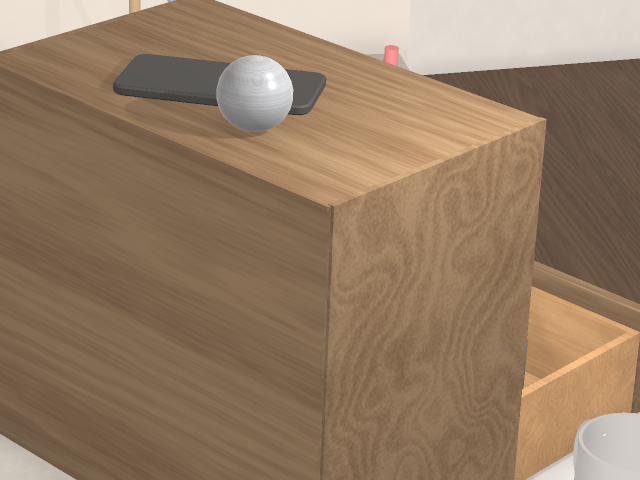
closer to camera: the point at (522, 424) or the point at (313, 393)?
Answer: point at (313, 393)
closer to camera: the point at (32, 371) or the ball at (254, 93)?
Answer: ball at (254, 93)
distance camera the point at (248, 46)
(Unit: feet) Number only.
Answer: 5.6
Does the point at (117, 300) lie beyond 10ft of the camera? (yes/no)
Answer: No.
